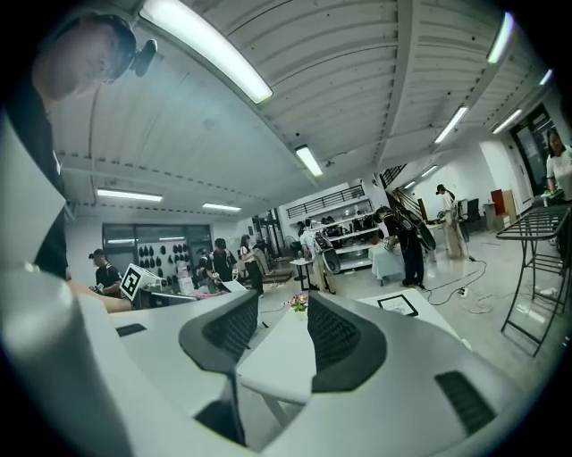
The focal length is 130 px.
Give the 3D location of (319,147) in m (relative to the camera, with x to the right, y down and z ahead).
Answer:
(0.664, -1.600, 2.493)

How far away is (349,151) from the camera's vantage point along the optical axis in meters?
2.344

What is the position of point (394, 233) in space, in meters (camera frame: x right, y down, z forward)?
(1.667, 0.112, 1.773)

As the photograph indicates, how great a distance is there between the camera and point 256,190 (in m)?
3.849

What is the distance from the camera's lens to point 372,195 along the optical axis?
12.088ft

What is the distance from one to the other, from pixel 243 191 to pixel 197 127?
2340mm

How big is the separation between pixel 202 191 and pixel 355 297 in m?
4.018

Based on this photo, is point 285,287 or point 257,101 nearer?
point 257,101

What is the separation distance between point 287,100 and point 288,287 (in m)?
3.921

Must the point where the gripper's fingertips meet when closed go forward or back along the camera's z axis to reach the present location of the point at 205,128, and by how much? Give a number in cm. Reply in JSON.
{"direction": "forward", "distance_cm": 129.3}

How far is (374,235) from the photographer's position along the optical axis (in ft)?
10.659

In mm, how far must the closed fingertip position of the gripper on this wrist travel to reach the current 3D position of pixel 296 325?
703

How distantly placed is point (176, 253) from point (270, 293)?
10.269 feet

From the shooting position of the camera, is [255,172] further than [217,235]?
No

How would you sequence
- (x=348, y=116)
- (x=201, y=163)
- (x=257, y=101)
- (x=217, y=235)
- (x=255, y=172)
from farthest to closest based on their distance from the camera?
(x=217, y=235)
(x=255, y=172)
(x=201, y=163)
(x=348, y=116)
(x=257, y=101)

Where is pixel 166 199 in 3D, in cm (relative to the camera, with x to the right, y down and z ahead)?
(-300.1, -66.8, 269.7)

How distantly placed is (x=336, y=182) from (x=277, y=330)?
14.198 ft

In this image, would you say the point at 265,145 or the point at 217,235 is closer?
the point at 265,145

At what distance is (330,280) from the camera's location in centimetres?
248.6

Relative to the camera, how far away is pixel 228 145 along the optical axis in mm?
1858

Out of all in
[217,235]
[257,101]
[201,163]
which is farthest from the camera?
[217,235]

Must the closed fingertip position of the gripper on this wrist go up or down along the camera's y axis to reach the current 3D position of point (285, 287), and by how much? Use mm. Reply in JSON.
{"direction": "down", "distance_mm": 1660}

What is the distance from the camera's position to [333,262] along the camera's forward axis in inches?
89.62

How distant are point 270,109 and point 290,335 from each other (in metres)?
2.223

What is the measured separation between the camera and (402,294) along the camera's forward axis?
1.844 feet

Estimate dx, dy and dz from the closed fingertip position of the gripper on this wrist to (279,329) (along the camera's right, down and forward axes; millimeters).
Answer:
(-33, 494, 504)

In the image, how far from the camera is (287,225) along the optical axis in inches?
189.86
